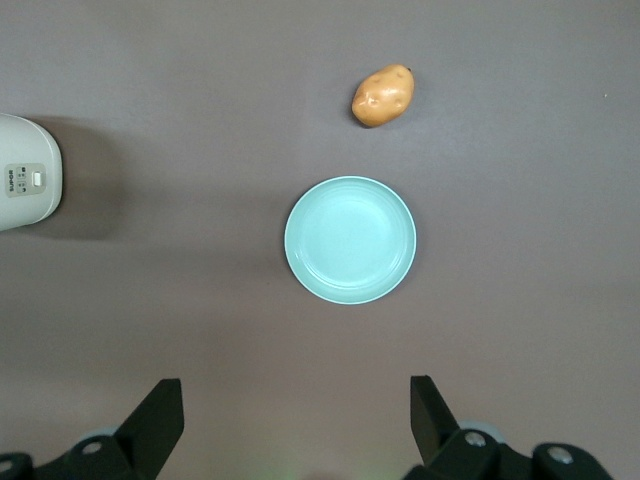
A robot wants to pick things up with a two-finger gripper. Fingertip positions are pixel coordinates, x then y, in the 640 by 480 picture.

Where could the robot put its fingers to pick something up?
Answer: [[368, 70], [396, 126]]

